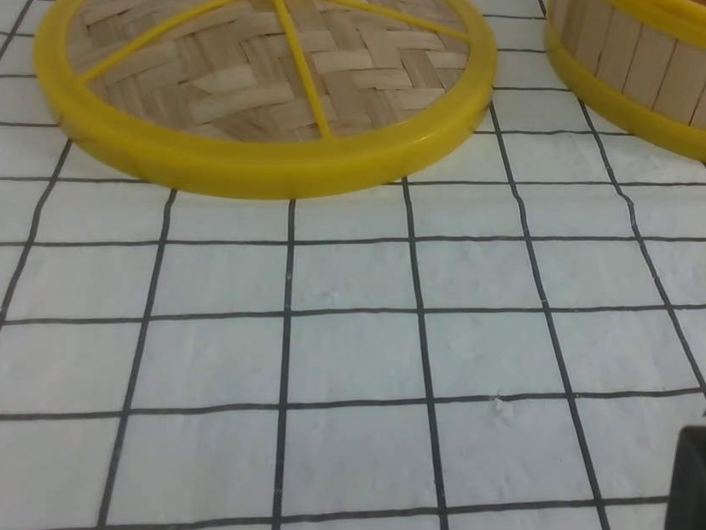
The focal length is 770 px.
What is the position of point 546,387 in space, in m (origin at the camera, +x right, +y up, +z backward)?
(0.065, -0.041, -0.251)

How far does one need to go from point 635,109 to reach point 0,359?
0.283 meters

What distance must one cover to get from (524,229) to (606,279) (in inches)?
1.57

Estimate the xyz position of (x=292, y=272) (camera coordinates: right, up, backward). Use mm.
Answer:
(-22, -3, -288)

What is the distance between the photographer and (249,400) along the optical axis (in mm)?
246

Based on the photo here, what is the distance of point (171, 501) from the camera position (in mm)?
221

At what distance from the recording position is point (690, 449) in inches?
4.10

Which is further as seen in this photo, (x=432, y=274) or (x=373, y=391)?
(x=432, y=274)

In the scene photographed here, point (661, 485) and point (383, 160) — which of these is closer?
point (661, 485)

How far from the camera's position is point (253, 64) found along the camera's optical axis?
33.6 centimetres

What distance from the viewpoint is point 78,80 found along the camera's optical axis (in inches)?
13.27

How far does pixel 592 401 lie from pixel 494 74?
0.675 ft

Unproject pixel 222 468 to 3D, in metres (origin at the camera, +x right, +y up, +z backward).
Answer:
(-0.038, -0.059, -0.229)

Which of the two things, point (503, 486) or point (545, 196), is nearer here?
point (503, 486)

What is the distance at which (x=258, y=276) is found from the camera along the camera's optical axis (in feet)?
0.937

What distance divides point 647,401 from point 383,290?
100 millimetres

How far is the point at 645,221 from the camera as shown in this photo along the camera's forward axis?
31.4 centimetres

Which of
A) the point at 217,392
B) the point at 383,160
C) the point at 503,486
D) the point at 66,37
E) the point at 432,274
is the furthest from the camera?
the point at 66,37

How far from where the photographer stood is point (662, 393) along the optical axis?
0.820 feet

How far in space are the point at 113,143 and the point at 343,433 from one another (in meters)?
0.156

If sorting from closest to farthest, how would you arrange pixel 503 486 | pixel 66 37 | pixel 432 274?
pixel 503 486
pixel 432 274
pixel 66 37

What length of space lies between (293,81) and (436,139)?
65 millimetres

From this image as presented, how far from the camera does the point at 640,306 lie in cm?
27.9
